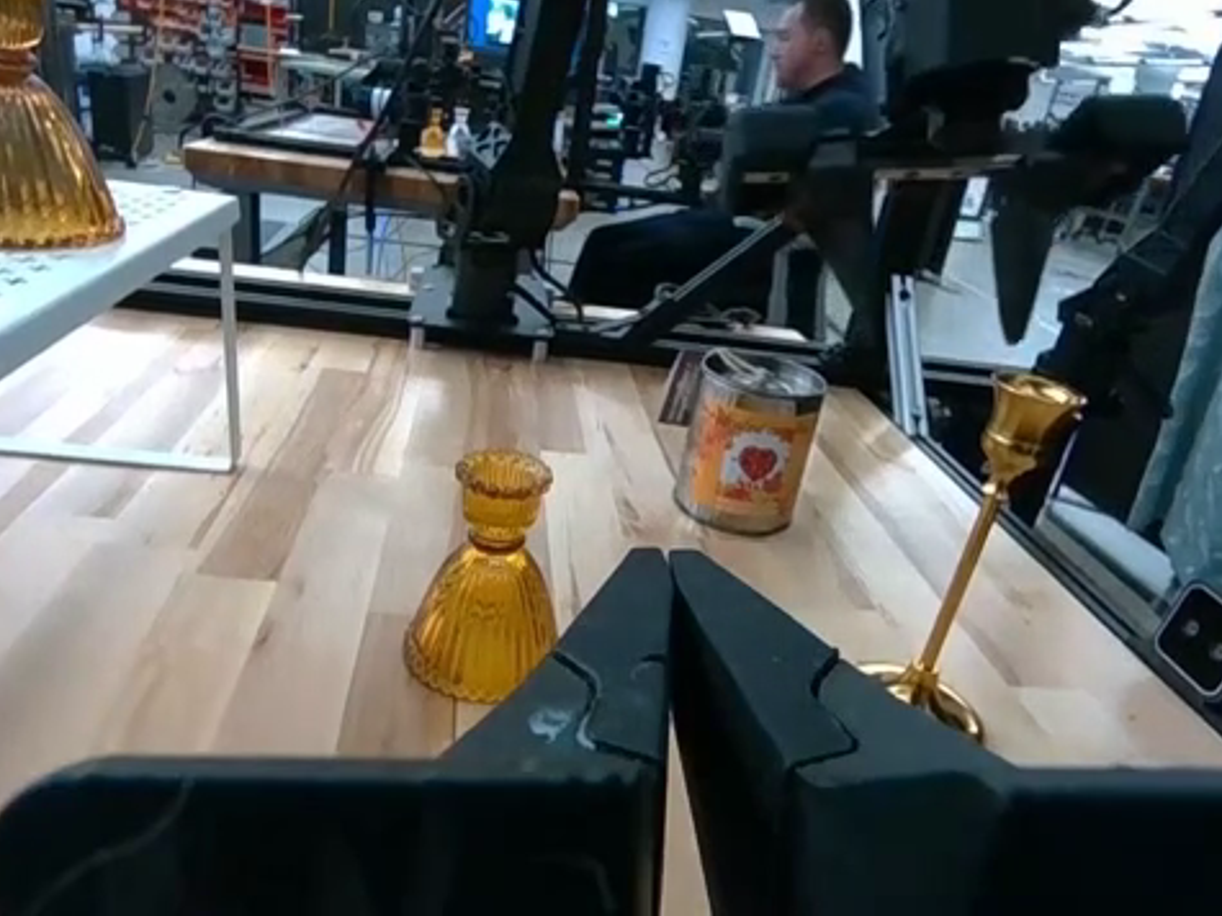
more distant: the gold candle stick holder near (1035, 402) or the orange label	the orange label
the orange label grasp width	7 cm
